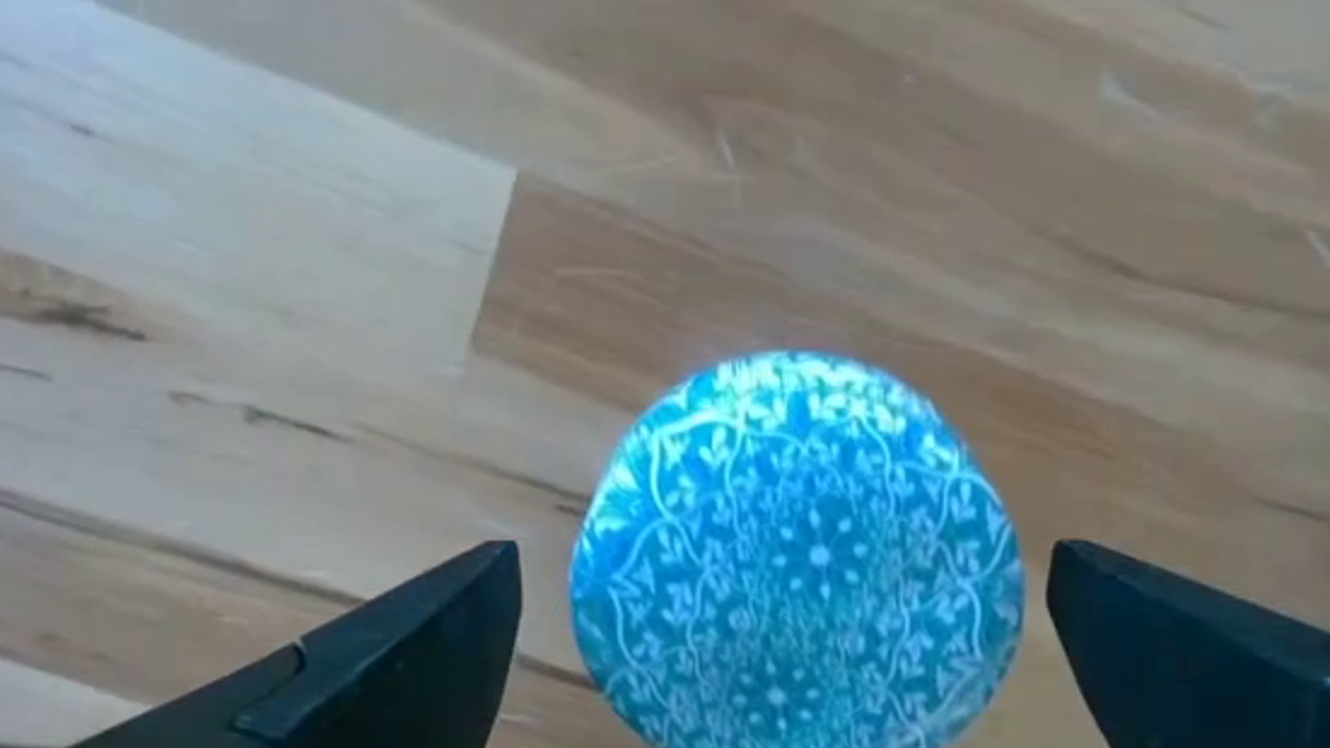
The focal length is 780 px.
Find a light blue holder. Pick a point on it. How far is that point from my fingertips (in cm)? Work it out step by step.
Where the fingertips would meet: at (799, 570), depth ≈ 10.9 cm
Light blue holder: at (800, 575), depth ≈ 10.1 cm
Forward = object depth − fingertip depth = 10.1 − 10.9 = -0.8 cm
Right of the fingertips ≈ -0.1 cm
Down from the fingertips ≈ -0.1 cm
Total distance = √(forward² + right² + down²) = √((-0.8)² + (-0.1)² + (-0.1)²) = 0.8 cm
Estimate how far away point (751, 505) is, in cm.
9.9
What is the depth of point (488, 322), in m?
0.136
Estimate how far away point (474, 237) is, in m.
0.131
